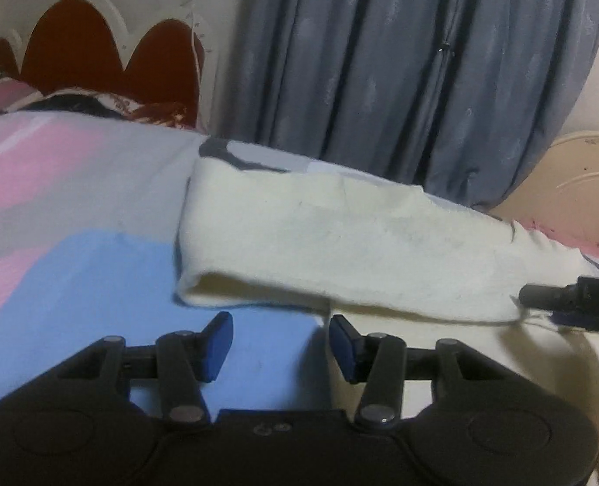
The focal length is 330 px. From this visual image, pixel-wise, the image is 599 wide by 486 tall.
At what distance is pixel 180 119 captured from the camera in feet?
3.475

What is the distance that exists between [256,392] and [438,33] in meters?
1.234

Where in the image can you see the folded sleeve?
(334, 249)

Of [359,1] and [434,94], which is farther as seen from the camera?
[434,94]

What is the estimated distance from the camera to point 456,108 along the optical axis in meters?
0.997

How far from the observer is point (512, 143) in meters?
1.016

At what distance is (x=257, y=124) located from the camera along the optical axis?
1.102 metres

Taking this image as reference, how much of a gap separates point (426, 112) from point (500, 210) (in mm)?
568

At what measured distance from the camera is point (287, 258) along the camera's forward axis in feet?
0.564

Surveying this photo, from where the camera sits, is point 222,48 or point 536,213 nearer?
point 222,48

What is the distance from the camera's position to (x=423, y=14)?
86.7cm

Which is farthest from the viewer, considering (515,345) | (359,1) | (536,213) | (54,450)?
(536,213)

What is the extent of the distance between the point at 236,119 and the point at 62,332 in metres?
1.091

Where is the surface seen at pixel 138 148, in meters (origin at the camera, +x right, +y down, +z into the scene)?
(-0.157, -0.094, 0.282)

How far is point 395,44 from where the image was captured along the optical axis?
93.5 cm

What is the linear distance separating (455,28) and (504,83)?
26.4cm

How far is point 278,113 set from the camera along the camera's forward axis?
1042 mm

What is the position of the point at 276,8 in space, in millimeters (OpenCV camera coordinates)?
(-67, -782, 873)

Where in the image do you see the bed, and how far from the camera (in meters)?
[51,218], 0.177 meters
